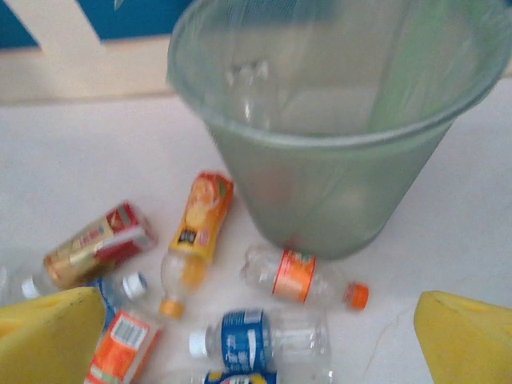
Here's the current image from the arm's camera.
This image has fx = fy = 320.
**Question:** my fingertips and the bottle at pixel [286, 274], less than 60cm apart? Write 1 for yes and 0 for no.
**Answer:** 1

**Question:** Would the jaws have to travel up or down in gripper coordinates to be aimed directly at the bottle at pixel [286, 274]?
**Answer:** down

